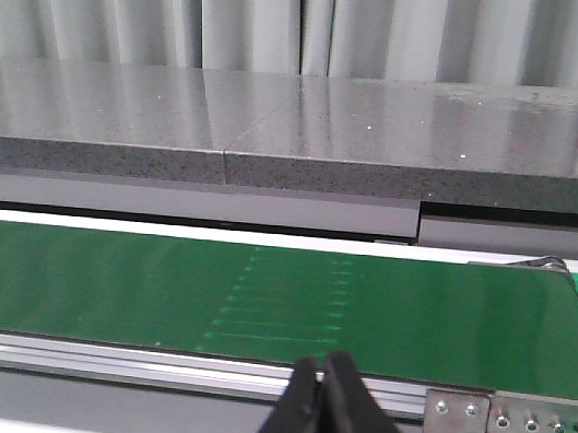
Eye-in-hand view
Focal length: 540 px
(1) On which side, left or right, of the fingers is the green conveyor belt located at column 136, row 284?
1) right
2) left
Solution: 2
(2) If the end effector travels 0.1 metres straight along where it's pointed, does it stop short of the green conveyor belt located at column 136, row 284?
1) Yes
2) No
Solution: 1
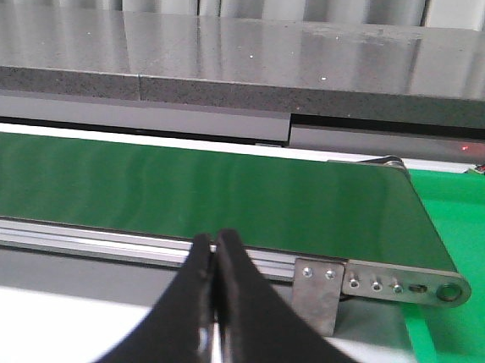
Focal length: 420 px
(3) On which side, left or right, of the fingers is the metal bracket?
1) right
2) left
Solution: 1
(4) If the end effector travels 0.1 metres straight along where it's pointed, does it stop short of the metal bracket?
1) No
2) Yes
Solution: 2
